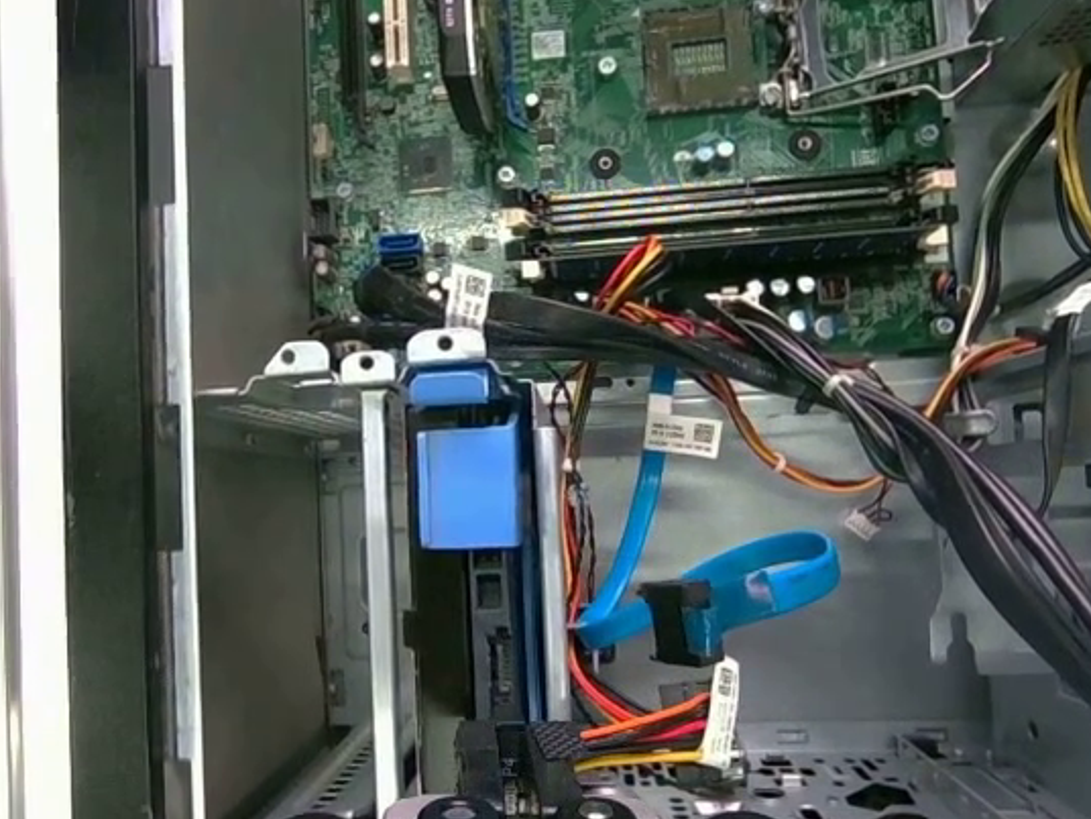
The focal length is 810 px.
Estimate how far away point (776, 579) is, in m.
0.194
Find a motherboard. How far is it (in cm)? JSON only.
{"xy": [528, 113], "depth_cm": 31.8}
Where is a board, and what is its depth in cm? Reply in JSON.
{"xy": [577, 21], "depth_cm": 31.9}
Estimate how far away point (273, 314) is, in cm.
26.7
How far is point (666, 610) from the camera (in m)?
0.207
